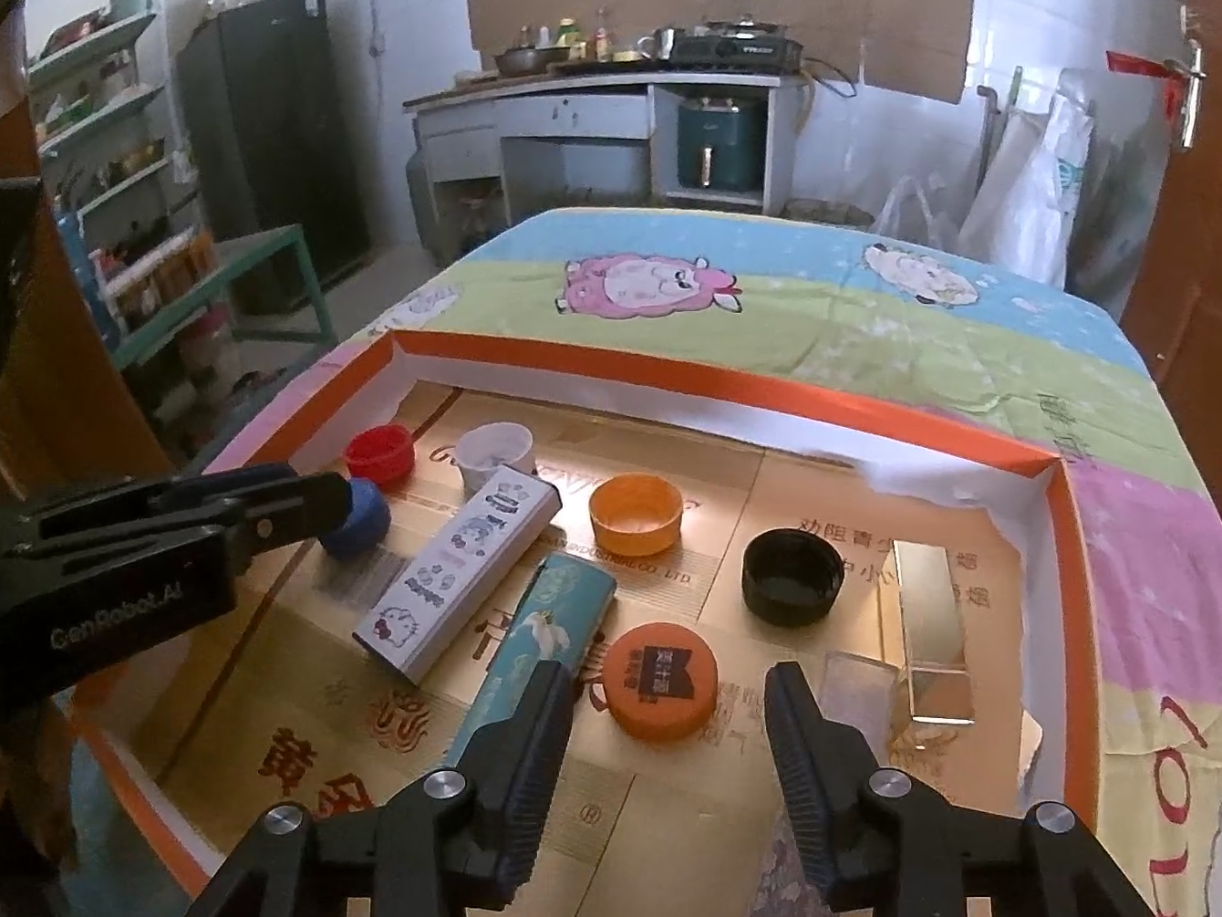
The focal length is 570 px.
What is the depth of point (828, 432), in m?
0.20
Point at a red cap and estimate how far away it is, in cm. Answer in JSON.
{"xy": [380, 455], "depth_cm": 20.9}
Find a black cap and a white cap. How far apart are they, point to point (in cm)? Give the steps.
Black cap: at (793, 577), depth ≈ 16.4 cm
White cap: at (497, 453), depth ≈ 20.2 cm
Gap in the image plane ≈ 11.0 cm
Depth gap = 20.2 - 16.4 = 3.8 cm
Straight-line distance = √(gap in the image plane² + depth gap²) = √(11.0² + 3.8²) = 11.6 cm
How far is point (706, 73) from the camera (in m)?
1.05
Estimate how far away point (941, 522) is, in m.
0.19
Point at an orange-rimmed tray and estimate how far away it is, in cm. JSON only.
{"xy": [730, 394], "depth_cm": 20.6}
